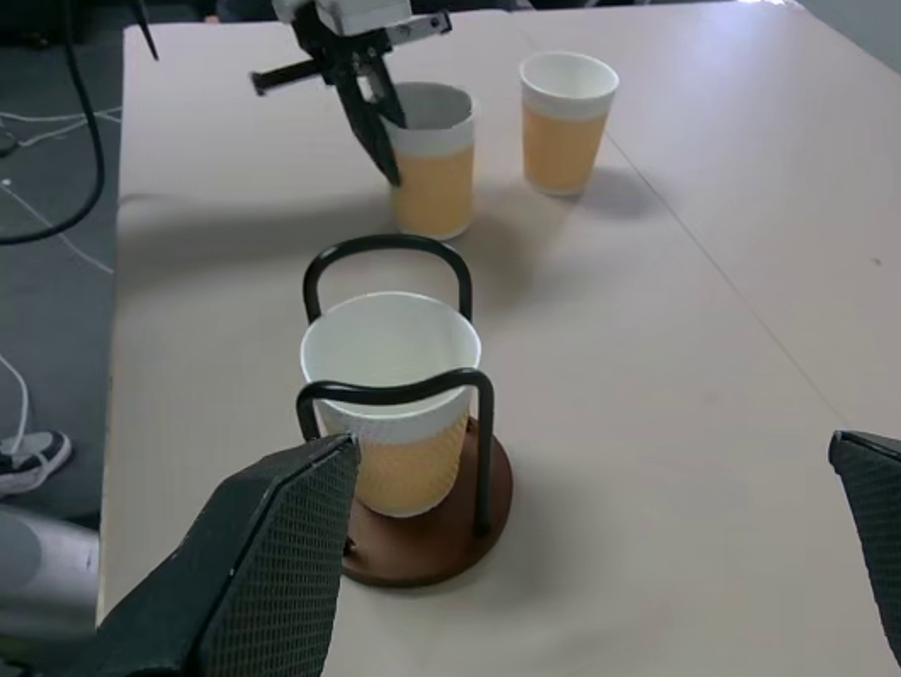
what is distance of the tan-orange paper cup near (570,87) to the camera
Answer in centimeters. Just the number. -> 49.4
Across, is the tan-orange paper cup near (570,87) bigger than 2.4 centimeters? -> Yes
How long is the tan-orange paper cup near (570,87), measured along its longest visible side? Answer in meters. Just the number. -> 0.100
